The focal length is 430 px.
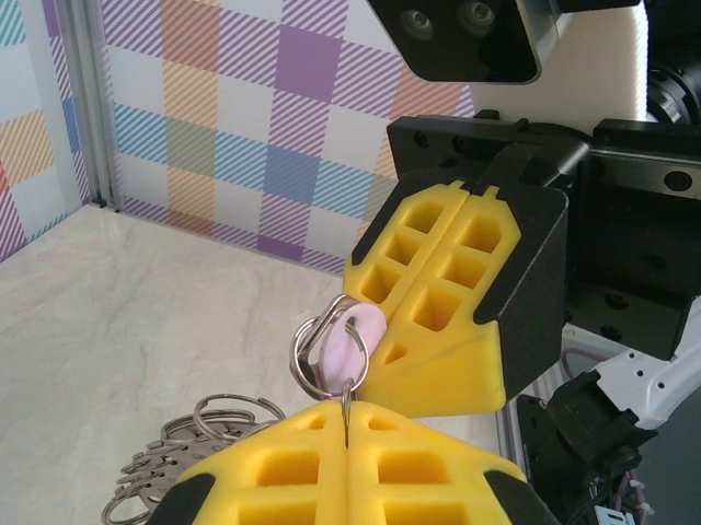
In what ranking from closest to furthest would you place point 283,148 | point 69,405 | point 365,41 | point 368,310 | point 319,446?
1. point 319,446
2. point 368,310
3. point 69,405
4. point 365,41
5. point 283,148

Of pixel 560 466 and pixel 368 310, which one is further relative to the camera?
pixel 560 466

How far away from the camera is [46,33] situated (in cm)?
58.9

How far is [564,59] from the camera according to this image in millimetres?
118

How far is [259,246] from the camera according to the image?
2.646 feet

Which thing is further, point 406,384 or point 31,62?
point 31,62

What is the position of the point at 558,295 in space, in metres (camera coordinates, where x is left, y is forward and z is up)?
(-0.058, 0.116, -0.009)

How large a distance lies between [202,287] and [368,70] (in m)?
0.39

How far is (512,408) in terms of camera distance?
21.56 inches

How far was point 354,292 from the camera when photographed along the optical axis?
0.12 metres

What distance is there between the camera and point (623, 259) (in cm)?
12.6

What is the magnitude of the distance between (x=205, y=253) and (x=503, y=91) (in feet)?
2.04

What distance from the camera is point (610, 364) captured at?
424 mm

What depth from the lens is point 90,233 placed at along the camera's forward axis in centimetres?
67.4

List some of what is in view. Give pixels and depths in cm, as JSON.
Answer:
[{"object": "lilac key", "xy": [353, 337], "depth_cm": 10.1}]

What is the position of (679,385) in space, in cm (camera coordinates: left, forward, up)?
(-29.9, 37.9, -10.9)

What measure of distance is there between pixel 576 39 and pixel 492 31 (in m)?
0.03

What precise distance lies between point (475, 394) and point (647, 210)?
2.80 inches
